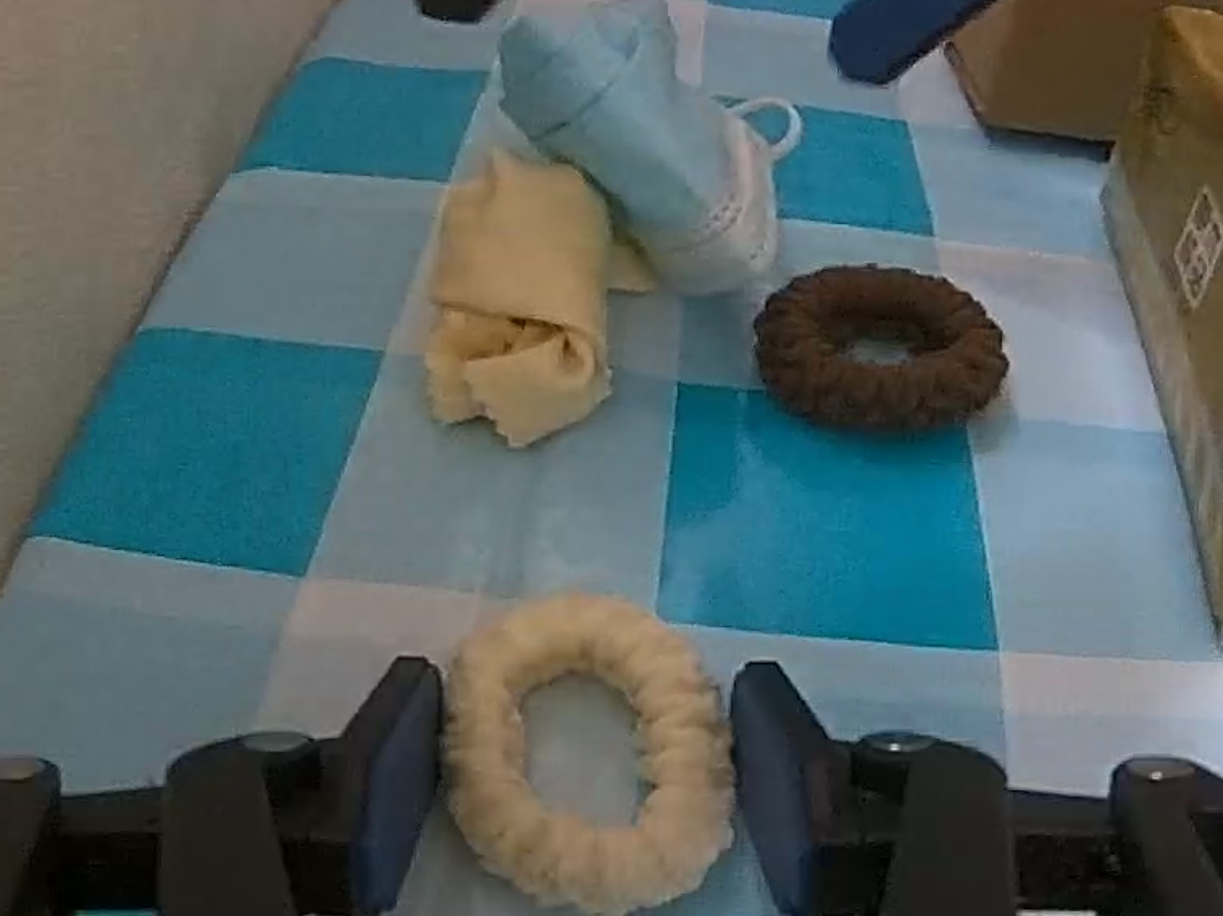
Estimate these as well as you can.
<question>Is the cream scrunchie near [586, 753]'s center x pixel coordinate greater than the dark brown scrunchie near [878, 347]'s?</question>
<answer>No.</answer>
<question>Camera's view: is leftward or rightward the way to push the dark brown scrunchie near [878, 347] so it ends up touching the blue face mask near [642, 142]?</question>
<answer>Leftward.</answer>
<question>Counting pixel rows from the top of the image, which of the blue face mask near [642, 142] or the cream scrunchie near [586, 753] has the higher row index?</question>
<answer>The cream scrunchie.</answer>
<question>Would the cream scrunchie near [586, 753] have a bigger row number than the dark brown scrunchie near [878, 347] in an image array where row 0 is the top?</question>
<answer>Yes.</answer>
